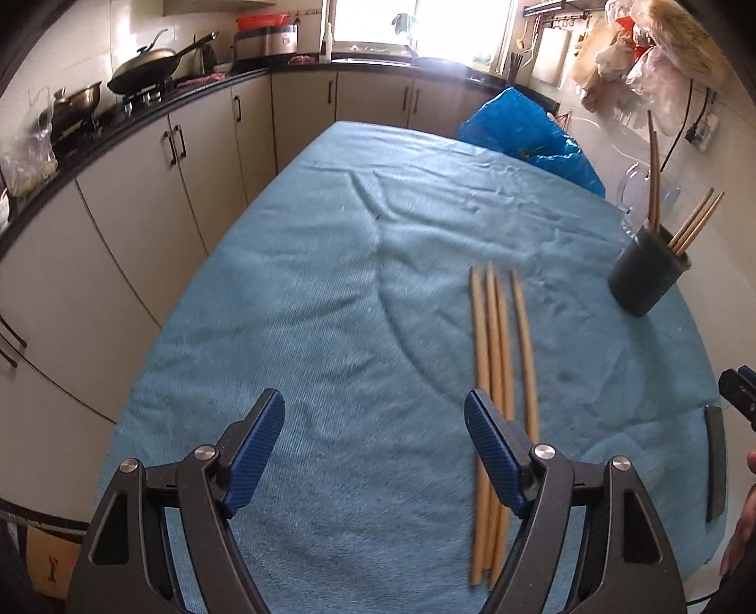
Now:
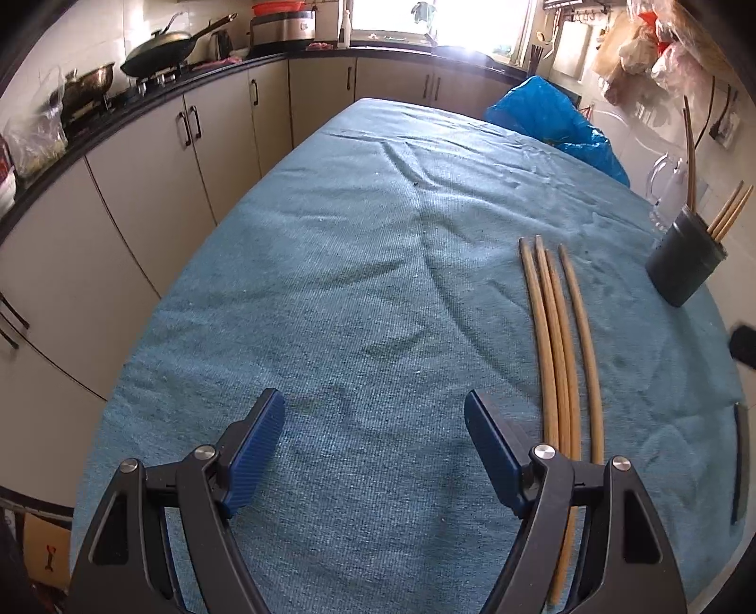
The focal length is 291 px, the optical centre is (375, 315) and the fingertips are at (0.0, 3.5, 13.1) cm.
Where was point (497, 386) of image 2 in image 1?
[435, 403]
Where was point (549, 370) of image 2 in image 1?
[486, 388]
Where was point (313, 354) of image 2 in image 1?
[283, 379]
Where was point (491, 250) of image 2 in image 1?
[442, 279]
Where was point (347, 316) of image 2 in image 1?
[310, 347]
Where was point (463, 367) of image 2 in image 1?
[405, 388]
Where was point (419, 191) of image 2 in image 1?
[379, 224]
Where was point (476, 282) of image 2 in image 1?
[424, 312]
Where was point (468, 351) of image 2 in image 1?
[411, 374]
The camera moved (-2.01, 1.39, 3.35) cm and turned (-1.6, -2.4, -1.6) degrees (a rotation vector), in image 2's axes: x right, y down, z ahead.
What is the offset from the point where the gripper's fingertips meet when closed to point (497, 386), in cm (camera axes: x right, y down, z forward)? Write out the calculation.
In image 1: (435, 403)
Lens distortion: too large to triangulate
Depth by eye ≈ 13.7 cm
Right of the camera ≈ 6.3 cm
Down from the camera ≈ 3.6 cm
From the fingertips = (right, down, depth) - fingertips = (6.3, 3.6, 13.7) - (0.0, 3.5, 13.1) = (6.3, 0.1, 0.6) cm
Between the fingers? no
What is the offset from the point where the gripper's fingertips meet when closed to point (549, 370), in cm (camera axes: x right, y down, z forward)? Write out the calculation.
In image 1: (486, 388)
Lens distortion: too large to triangulate
Depth by eye ≈ 13.9 cm
Right of the camera ≈ 9.7 cm
Down from the camera ≈ 3.1 cm
From the fingertips = (right, down, depth) - fingertips = (9.7, 3.1, 13.9) - (0.0, 3.5, 13.1) = (9.7, -0.4, 0.8) cm
Between the fingers? no
